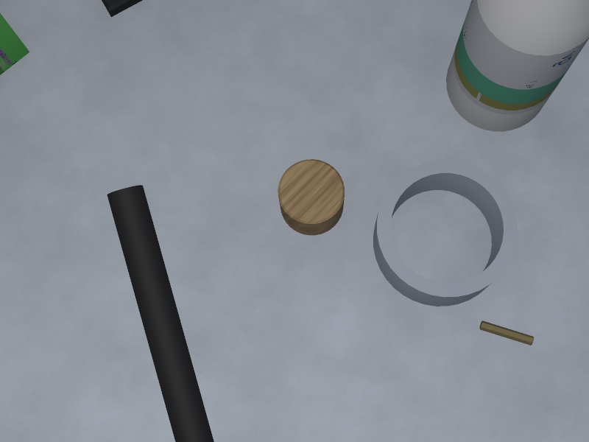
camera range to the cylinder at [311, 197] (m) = 0.68
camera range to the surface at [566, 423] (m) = 0.69
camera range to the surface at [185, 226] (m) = 0.72
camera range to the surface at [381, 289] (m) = 0.71
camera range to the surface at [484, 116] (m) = 0.71
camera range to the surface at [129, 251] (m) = 0.58
